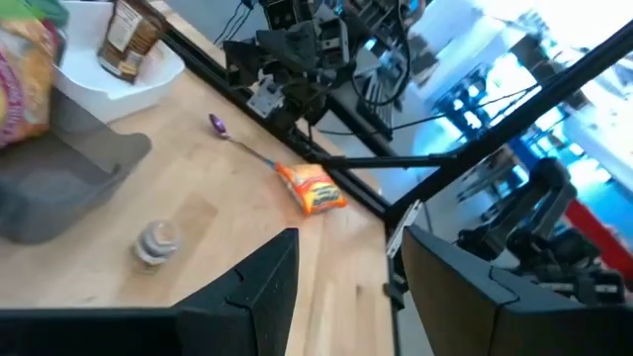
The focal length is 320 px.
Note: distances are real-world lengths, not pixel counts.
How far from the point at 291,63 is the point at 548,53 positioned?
16.042ft

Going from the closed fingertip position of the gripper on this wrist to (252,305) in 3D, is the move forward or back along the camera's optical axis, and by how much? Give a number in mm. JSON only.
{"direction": "back", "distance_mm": 50}

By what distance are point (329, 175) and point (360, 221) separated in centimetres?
12.7

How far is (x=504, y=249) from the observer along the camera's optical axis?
812 millimetres

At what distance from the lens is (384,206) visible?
33.01 inches

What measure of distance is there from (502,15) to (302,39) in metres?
4.831

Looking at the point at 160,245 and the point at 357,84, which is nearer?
the point at 160,245

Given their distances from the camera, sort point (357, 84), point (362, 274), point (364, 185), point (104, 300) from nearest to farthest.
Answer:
point (104, 300) → point (362, 274) → point (364, 185) → point (357, 84)

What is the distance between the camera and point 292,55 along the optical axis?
1.240ft

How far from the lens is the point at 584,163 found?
402.5 cm

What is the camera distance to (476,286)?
6.5 cm

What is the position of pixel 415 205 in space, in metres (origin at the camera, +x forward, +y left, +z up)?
(0.769, -0.232, -0.057)

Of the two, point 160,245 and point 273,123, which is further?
point 273,123

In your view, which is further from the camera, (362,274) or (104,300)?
(362,274)

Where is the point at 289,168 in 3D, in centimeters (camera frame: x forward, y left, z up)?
(62.6, 5.8, 2.5)

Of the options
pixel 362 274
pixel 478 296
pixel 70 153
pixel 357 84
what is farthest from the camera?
pixel 357 84

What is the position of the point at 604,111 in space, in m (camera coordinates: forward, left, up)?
(3.912, -3.526, 0.866)

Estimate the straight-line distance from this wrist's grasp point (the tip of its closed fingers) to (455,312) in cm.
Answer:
4.4

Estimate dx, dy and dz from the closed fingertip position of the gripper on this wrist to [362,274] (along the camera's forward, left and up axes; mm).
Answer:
(505, -73, -160)

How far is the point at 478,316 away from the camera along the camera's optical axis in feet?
0.211

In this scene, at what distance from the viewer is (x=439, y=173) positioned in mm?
729

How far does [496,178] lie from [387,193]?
4.483 m

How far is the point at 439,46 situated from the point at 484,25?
59.0cm

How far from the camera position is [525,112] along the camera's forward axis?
632 mm

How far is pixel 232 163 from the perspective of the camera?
0.563 metres

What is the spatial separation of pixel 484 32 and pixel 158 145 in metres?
4.874

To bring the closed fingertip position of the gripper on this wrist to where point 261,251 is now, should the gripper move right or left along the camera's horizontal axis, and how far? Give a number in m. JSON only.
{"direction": "left", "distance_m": 0.025}
